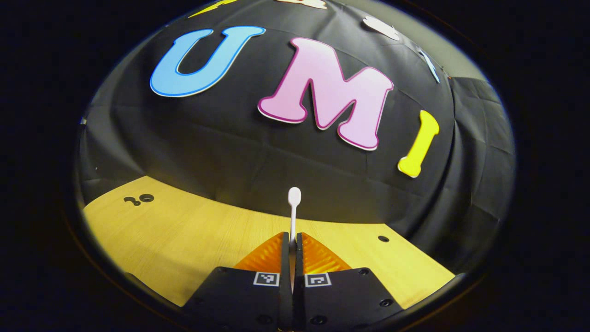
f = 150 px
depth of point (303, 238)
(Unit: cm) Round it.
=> Depth: 12 centimetres.
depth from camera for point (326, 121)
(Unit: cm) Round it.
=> I'd estimate 36 centimetres.
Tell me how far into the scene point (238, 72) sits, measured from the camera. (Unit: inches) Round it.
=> It's roughly 11 inches from the lens.
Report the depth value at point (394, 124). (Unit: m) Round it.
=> Estimated at 0.38 metres.
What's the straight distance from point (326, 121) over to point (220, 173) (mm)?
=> Somewhere around 332 millimetres.
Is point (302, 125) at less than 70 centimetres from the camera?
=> Yes.
